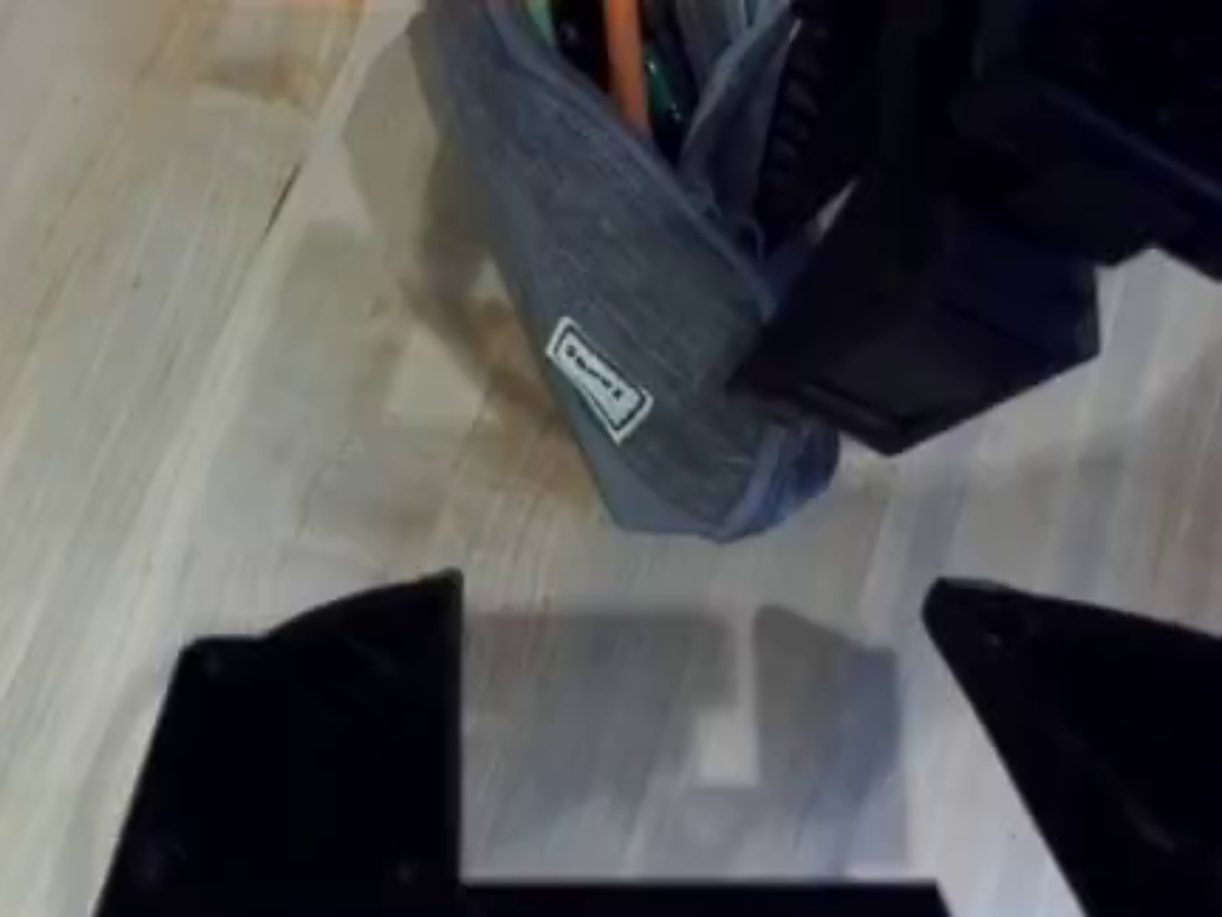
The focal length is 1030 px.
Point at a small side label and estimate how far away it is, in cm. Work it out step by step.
Location: (620, 400)
Edges: (552, 337), (638, 424)
Span in the image = sqrt((638 - 552)^2 + (424 - 337)^2) = 122 px
Real span ≈ 3.7 cm
Distance = focal length * real span / span in the image = 1030 * 3.7 / 122 = 31.2 cm
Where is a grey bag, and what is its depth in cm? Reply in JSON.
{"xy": [646, 284], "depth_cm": 27.9}
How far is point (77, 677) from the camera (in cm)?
32.4
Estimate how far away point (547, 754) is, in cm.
32.0
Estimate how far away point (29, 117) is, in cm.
36.4
